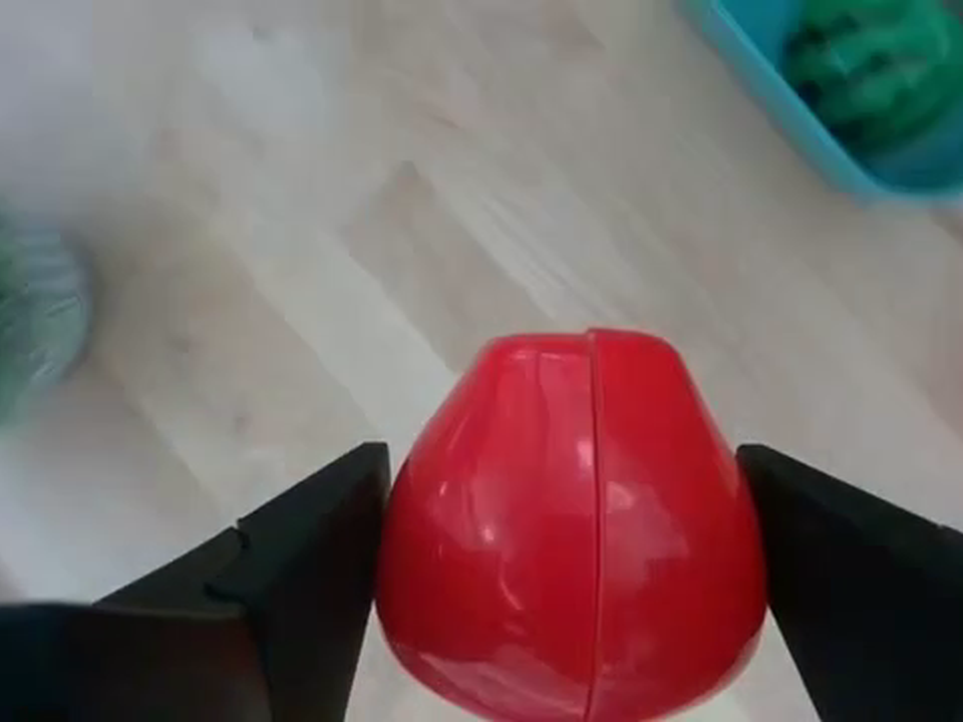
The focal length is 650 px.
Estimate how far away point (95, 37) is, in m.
0.315
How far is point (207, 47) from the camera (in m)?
0.302
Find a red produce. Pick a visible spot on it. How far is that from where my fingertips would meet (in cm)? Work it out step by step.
Where the fingertips would meet: pixel (574, 480), depth ≈ 11.0 cm
Red produce: pixel (568, 526), depth ≈ 7.9 cm
Forward = object depth − fingertip depth = 7.9 − 11.0 = -3.1 cm
Right of the fingertips ≈ -0.4 cm
Down from the fingertips ≈ 0.0 cm
Straight-line distance = √(forward² + right² + down²) = √((-3.1)² + (-0.4)² + 0.0²) = 3.1 cm
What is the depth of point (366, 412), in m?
0.302
